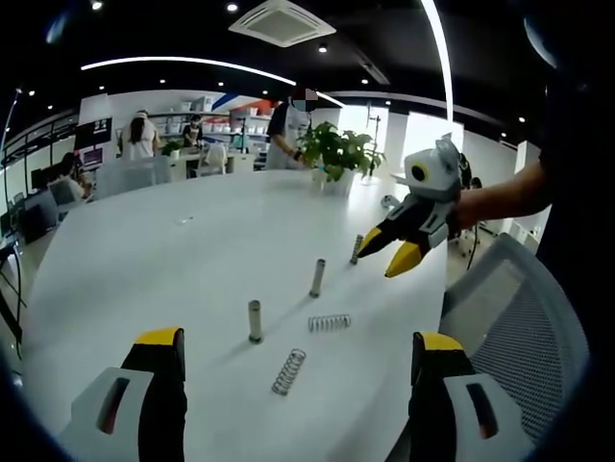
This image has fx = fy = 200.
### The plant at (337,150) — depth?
Depth: 81.9 centimetres.

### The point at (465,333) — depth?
Depth: 21.1 centimetres.

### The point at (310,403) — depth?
Depth: 14.2 centimetres.

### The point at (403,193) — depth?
Depth: 125.1 centimetres.

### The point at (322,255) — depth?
Depth: 39.8 centimetres.

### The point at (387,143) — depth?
Depth: 456.5 centimetres.

